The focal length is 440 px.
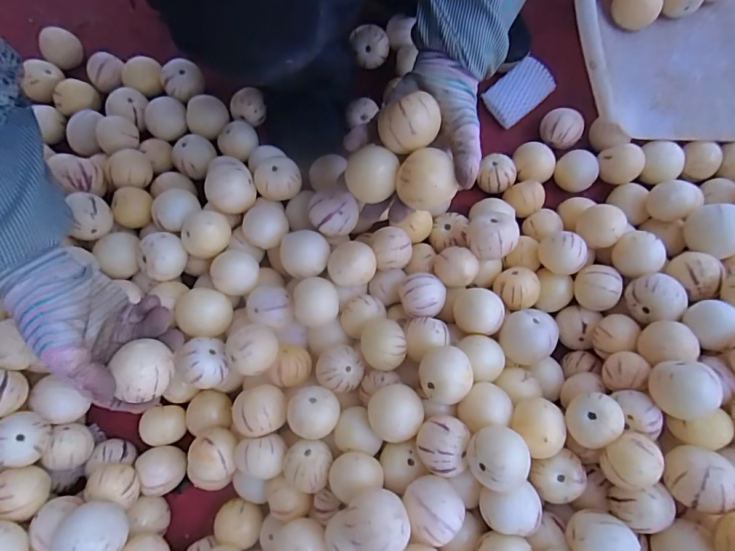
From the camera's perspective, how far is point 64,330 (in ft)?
1.03

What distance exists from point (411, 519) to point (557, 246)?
11.98 inches

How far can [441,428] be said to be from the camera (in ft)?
1.27

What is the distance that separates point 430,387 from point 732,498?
24.8cm

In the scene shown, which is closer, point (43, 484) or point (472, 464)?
point (472, 464)

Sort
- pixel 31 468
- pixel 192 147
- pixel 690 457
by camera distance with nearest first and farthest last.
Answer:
1. pixel 690 457
2. pixel 31 468
3. pixel 192 147

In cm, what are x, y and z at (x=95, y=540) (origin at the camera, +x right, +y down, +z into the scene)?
(-23.6, 23.0, 38.3)

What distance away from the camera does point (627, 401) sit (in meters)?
0.40

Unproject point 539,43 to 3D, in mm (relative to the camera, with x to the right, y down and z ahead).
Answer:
(225, -303, 578)

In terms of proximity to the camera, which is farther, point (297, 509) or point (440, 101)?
point (297, 509)

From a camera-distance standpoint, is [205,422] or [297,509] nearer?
[297,509]

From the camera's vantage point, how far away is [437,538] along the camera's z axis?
1.185 ft

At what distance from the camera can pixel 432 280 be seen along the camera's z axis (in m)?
0.46

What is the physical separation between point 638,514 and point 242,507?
1.212 feet

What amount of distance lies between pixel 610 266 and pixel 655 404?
152 millimetres

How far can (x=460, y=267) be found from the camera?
0.46m

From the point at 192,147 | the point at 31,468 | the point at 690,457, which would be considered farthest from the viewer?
the point at 192,147

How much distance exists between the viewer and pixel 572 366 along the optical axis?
48.3 cm

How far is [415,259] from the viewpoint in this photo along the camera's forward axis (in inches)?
19.51

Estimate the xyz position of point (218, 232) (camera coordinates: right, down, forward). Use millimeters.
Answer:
(-157, -45, 468)

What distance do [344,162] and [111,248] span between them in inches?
10.65

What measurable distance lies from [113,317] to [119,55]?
0.41 metres

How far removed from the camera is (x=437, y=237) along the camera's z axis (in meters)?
0.51
